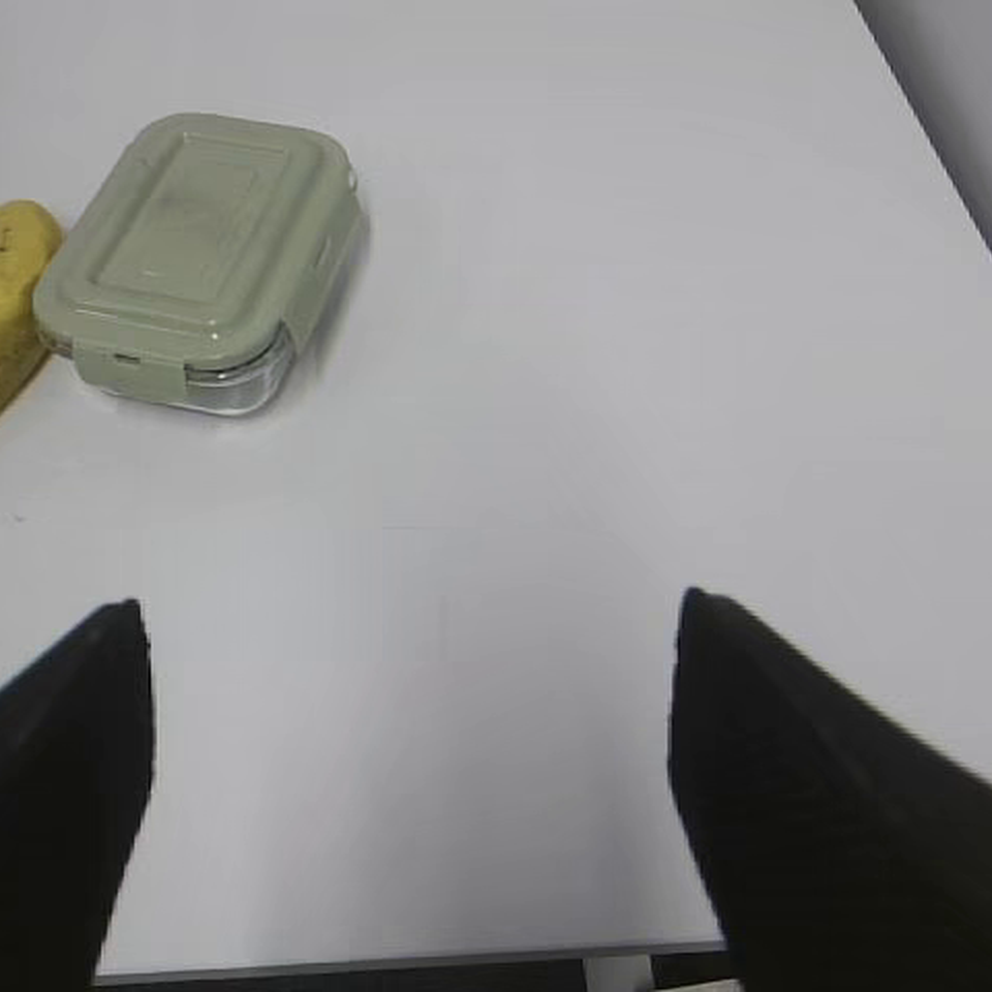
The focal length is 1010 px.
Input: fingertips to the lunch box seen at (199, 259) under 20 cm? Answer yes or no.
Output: no
